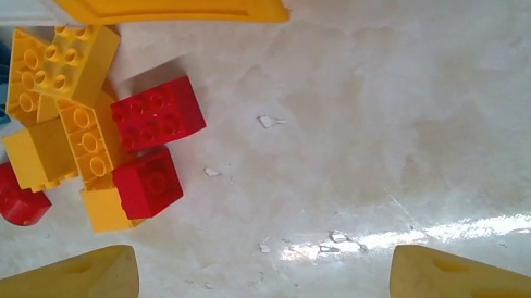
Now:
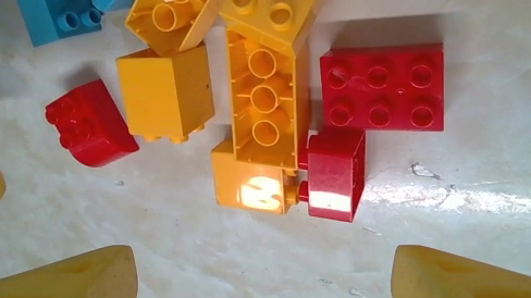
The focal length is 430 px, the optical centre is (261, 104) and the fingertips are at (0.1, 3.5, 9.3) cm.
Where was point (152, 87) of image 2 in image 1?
[24, 151]
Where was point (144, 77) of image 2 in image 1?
[18, 146]
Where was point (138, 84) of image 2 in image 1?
[16, 151]
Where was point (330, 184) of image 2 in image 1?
[131, 192]
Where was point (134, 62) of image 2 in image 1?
[11, 137]
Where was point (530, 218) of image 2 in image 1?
[286, 189]
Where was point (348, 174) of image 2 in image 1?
[138, 181]
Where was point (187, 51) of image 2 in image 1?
[46, 122]
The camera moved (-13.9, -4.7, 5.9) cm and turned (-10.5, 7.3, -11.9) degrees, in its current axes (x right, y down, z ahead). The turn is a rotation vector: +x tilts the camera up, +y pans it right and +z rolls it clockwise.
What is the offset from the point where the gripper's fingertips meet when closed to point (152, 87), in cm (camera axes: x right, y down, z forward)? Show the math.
In image 1: (24, 151)
Lens distortion: small
Corrected for the turn = (24, 151) rotated by (10.5, -7.3, 11.9) degrees = (-52, 12)
Shift in x = -52 − 152 = -204 px
Pixels from centre = -52 − 261 = -313 px
Depth = (focal length × move right − pixels from centre × move ahead) / shift = (430 × (-13.9) − (-313) × 5.9) / (-204) = (-5977 − (-1846.7)) / (-204) = -4130.3 / (-204) = 20.2 cm
Right of the camera = (x − centre x) × depth / focal length = (152 − 261) × 20.2 / 430 = -5.1 cm
Down from the camera = (y − centre y) × depth / focal length = (87 − 104) × 20.2 / 430 = -0.8 cm
Offset = (right, down, depth) − fingertips = (-5.1, -0.8, 20.2) − (0.1, 3.5, 9.3) = (-5.2, -4.3, 10.9) cm
Is that point where the fingertips would close? no
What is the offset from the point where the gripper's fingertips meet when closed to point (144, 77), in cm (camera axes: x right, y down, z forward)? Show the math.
In image 1: (18, 146)
Lens distortion: small
Corrected for the turn = (18, 146) rotated by (10.5, -7.3, 11.9) degrees = (-58, 5)
Shift in x = -58 − 144 = -202 px
Pixels from centre = -58 − 261 = -319 px
Depth = (focal length × move right − pixels from centre × move ahead) / shift = (430 × (-13.9) − (-319) × 5.9) / (-202) = (-5977 − (-1882.1)) / (-202) = -4094.9 / (-202) = 20.3 cm
Right of the camera = (x − centre x) × depth / focal length = (144 − 261) × 20.3 / 430 = -5.5 cm
Down from the camera = (y − centre y) × depth / focal length = (77 − 104) × 20.3 / 430 = -1.3 cm
Offset = (right, down, depth) − fingertips = (-5.5, -1.3, 20.3) − (0.1, 3.5, 9.3) = (-5.6, -4.8, 11.0) cm
Is that point where the fingertips would close? no
